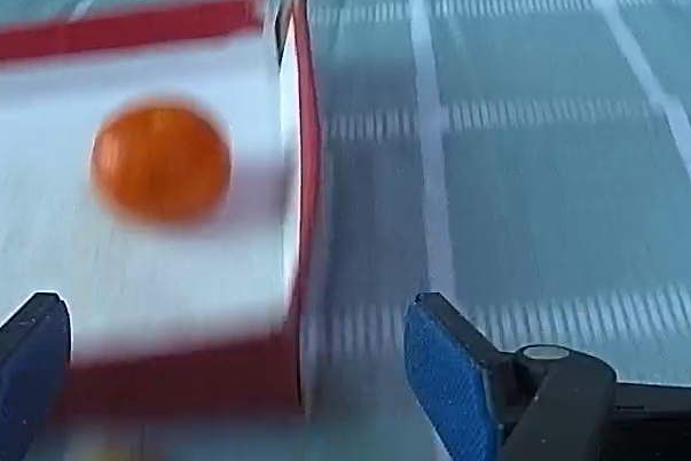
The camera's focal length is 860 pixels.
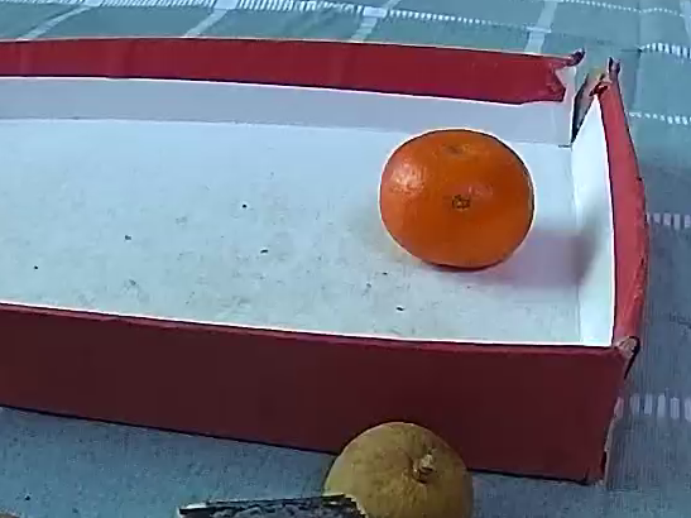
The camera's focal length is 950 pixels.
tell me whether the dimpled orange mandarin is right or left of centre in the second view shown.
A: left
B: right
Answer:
B: right
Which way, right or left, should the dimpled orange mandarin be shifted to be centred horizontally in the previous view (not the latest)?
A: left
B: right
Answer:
B: right
